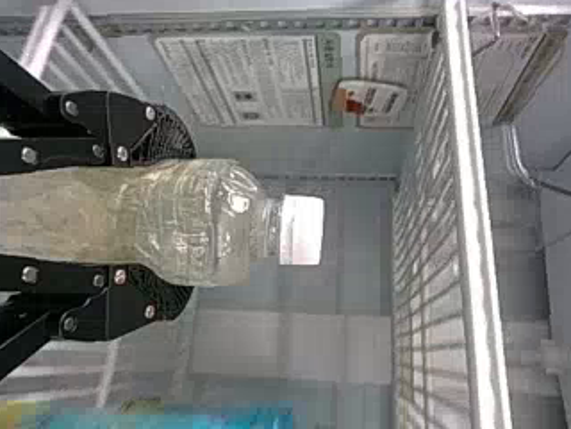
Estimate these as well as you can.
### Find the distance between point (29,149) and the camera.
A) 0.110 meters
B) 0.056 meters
A) 0.110 meters

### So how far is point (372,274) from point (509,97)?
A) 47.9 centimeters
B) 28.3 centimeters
B) 28.3 centimeters

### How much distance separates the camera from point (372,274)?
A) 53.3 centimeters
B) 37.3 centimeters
A) 53.3 centimeters

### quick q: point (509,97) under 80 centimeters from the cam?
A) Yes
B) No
A) Yes

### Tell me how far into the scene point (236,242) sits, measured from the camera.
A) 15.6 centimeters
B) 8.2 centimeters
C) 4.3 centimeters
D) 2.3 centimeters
A) 15.6 centimeters

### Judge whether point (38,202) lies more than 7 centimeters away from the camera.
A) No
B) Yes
B) Yes

